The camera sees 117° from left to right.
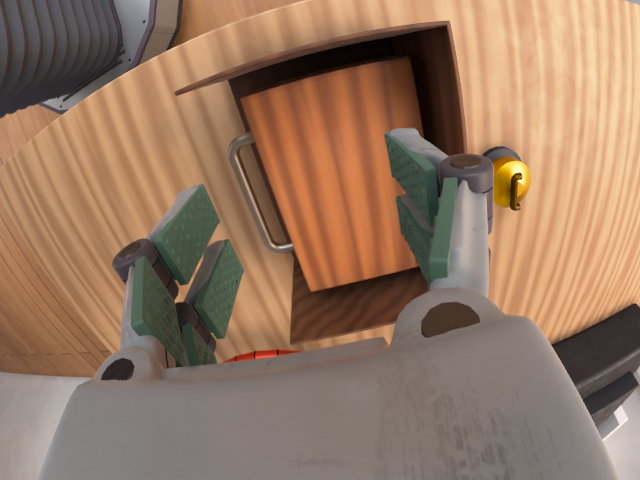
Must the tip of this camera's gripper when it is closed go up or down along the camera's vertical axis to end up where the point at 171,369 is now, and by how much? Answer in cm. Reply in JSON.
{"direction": "down", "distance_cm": 3.1}

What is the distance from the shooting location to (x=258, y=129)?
0.675ft

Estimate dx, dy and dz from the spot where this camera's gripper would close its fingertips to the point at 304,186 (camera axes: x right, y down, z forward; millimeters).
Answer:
(-6, -32, 102)

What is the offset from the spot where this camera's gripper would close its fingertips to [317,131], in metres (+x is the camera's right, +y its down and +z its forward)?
(0.004, -0.068, 0.080)

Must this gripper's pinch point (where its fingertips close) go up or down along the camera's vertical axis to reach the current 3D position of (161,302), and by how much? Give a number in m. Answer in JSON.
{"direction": "down", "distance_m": 0.026}

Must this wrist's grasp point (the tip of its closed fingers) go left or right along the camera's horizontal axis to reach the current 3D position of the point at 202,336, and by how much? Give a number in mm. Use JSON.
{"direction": "left", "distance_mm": 39}

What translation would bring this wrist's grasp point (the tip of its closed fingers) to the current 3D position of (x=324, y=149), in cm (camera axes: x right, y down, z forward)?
(0.9, -5.6, 8.7)

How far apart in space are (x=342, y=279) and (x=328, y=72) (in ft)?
0.574

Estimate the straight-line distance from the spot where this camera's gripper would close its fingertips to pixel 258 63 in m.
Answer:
0.091

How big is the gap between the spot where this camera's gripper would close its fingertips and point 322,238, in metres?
0.128

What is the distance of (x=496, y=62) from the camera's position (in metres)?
0.252

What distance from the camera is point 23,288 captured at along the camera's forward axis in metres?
1.388

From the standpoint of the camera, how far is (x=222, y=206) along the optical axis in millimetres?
333

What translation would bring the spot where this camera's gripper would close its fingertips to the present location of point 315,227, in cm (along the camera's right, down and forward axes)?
(0.2, -0.2, 12.2)

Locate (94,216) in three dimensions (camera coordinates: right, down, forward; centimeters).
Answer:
(-29.0, -3.0, 33.0)

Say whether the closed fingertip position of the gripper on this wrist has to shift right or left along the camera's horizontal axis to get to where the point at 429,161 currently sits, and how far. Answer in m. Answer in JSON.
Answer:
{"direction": "right", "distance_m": 0.040}

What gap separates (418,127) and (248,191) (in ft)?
0.483

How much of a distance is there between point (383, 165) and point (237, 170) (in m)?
0.118

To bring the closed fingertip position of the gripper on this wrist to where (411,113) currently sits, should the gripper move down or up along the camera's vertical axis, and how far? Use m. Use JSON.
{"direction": "up", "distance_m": 0.082}

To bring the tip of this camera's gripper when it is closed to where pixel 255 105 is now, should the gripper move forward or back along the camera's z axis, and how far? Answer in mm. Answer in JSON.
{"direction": "forward", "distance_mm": 68}
